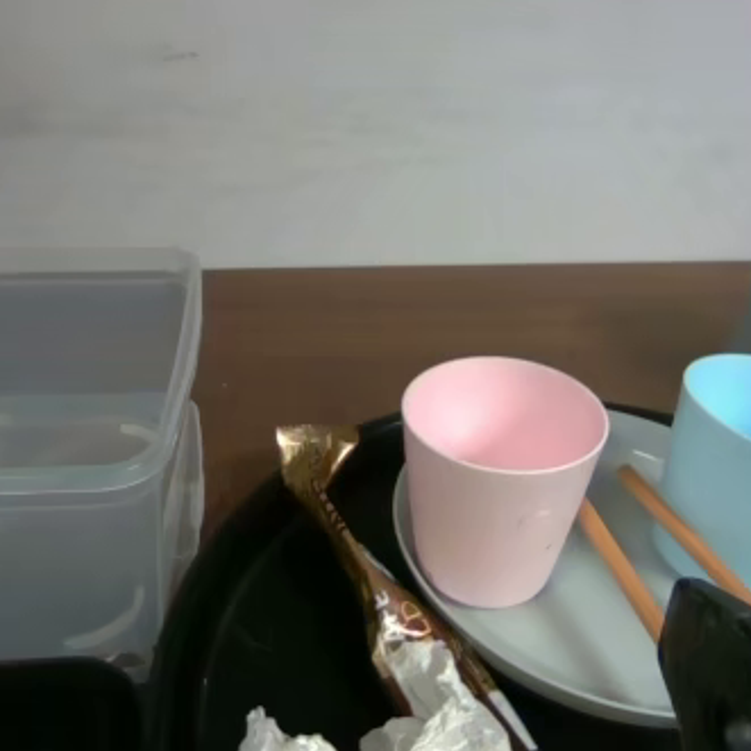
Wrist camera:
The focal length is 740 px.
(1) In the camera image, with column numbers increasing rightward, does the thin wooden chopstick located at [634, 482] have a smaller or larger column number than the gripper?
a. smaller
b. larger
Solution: b
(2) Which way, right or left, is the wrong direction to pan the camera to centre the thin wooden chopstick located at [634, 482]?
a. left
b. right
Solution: a
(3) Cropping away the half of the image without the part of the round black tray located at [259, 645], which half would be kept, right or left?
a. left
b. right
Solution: a
